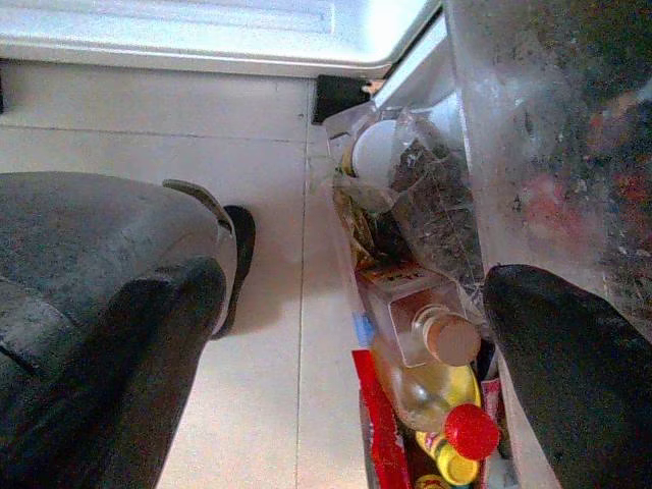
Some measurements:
[INFO] the tiled floor at <276, 305> or the cork-top bottle at <433, 330> in front: the cork-top bottle
[INFO] the spot at pixel <435, 446> depth estimate: 35cm
[INFO] the spot at pixel <328, 292> farther than the spot at pixel <499, 318> by: 54cm
